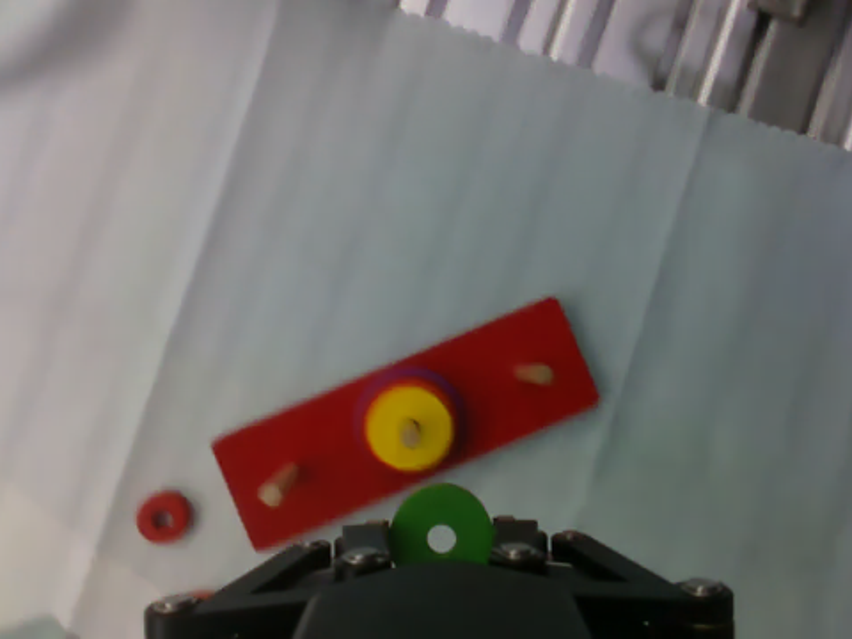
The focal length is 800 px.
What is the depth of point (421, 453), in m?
0.348
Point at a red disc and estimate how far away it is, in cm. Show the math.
Pixel: (167, 508)
Edge pixels: (137, 516), (190, 516)
Apparent size = 190 - 137 = 53 px
True size ≈ 2.4 cm
Depth = focal length * true size / apparent size = 800 * 2.4 / 53 = 36.2 cm
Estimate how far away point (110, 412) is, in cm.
38.0
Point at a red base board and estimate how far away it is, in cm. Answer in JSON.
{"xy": [309, 435], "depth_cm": 37.6}
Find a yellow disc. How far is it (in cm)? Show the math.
Pixel: (407, 414)
Edge pixels: (366, 427), (453, 427)
Apparent size = 453 - 366 = 87 px
True size ≈ 3.8 cm
Depth = focal length * true size / apparent size = 800 * 3.8 / 87 = 34.9 cm
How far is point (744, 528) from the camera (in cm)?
40.0
